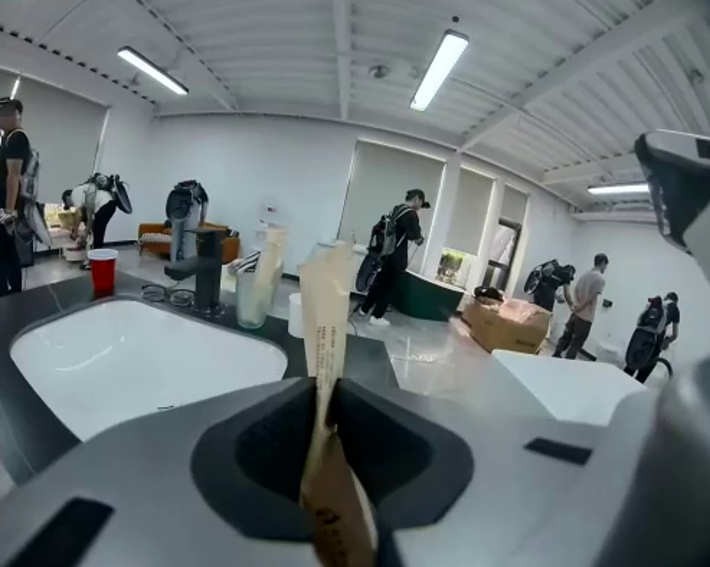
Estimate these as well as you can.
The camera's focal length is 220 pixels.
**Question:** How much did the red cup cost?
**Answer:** I can't tell the red cup's price from this photo.

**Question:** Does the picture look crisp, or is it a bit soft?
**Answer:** It looks a bit soft, with fine details such as the people's faces hard to make out.

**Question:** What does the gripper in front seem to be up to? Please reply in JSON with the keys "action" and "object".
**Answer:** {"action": "holding", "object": "a tan, paper-like packet with printing on it"}

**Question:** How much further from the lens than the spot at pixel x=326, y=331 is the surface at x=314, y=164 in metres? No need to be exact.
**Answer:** 3.1

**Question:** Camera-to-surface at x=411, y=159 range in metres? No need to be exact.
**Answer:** 3.3

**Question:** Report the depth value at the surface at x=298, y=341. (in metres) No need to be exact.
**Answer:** 0.4

